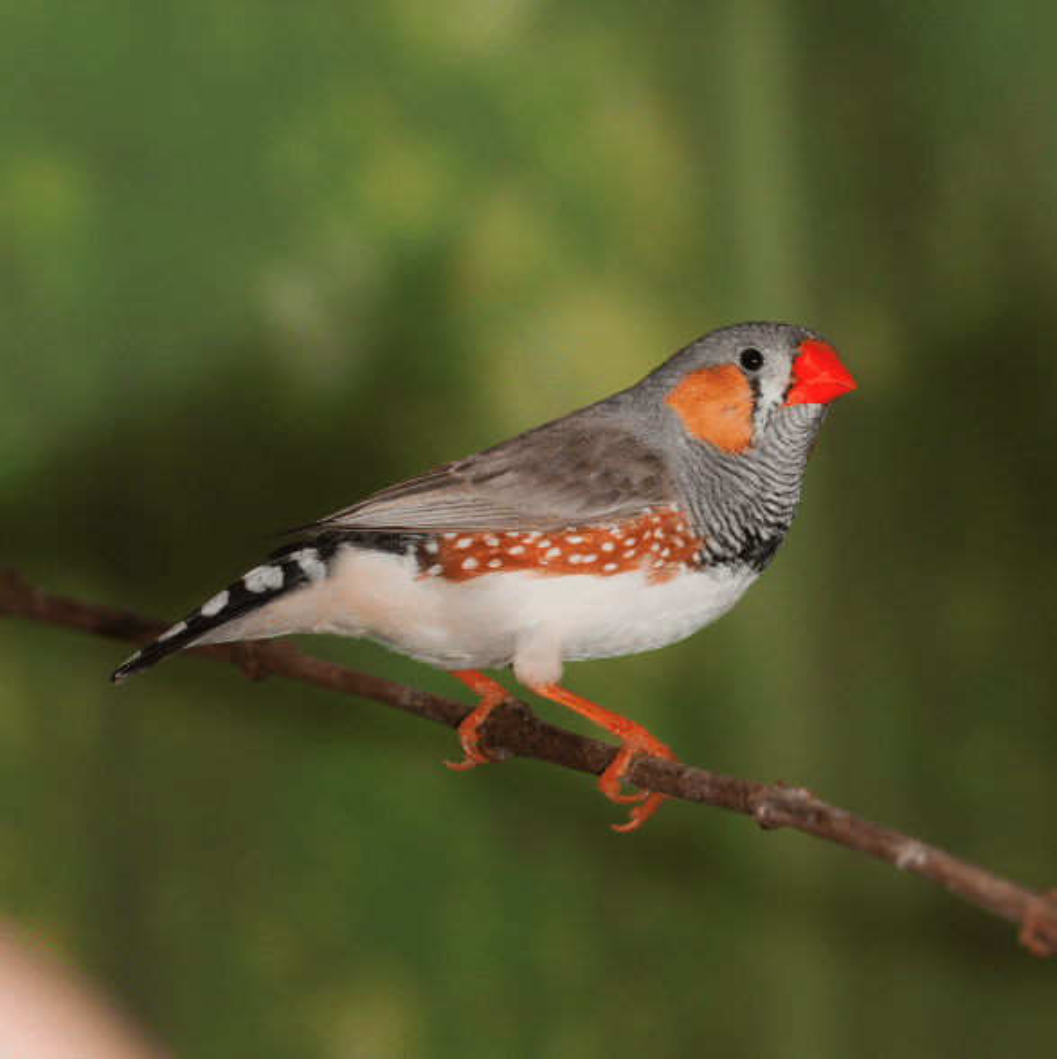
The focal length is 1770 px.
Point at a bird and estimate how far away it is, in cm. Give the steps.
Location: (560, 539)
Endpoints: (112, 679), (852, 388)
Size in the image = √((852 − 112)² + (679 − 388)²) = 795 px
Physical size ≈ 11.0 cm
Depth = focal length × physical size / size in the image = 1770 × 11.0 / 795 = 24.5 cm
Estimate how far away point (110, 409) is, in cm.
31.0
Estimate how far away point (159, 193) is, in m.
0.311
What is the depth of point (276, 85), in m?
0.320
